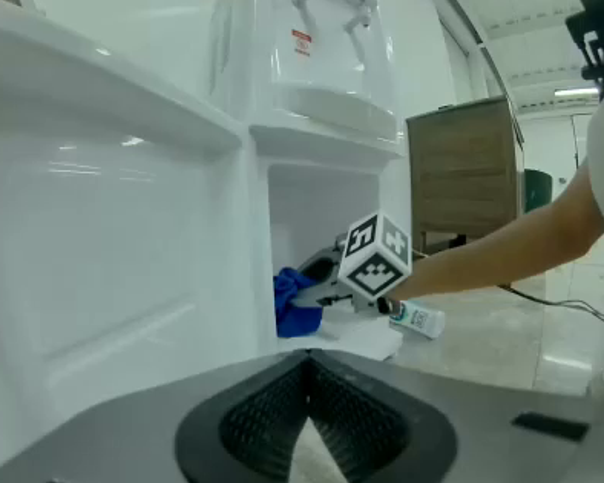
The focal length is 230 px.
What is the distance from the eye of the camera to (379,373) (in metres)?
0.082

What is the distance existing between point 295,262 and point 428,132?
0.879 meters

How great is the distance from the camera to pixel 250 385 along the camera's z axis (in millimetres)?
75

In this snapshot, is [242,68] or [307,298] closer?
[242,68]

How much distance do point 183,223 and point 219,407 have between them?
0.170 metres

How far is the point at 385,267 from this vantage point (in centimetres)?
25.9

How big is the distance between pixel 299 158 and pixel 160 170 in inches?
7.45

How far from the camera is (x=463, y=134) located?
0.777m

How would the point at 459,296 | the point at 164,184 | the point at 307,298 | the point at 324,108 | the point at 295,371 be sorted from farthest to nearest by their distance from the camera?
1. the point at 459,296
2. the point at 307,298
3. the point at 324,108
4. the point at 164,184
5. the point at 295,371

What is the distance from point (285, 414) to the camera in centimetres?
8.5

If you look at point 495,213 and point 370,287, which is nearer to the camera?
point 370,287

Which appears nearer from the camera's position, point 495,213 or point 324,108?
point 324,108

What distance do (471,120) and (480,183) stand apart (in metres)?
0.258

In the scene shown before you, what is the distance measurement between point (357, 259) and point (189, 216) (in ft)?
0.604

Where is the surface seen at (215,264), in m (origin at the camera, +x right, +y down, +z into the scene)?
(-0.088, 0.024, 0.226)

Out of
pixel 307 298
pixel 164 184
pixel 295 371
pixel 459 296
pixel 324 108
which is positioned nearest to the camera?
pixel 295 371

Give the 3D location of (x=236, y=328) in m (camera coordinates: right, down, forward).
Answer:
(-0.070, 0.095, 0.237)

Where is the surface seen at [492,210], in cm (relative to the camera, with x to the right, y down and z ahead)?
(71.8, -11.2, 72.5)

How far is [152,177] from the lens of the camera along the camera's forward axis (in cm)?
16.2

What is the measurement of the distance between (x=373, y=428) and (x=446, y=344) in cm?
50.6

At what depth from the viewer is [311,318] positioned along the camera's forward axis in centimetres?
38.2

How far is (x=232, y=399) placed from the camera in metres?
0.065

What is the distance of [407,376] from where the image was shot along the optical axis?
0.254ft
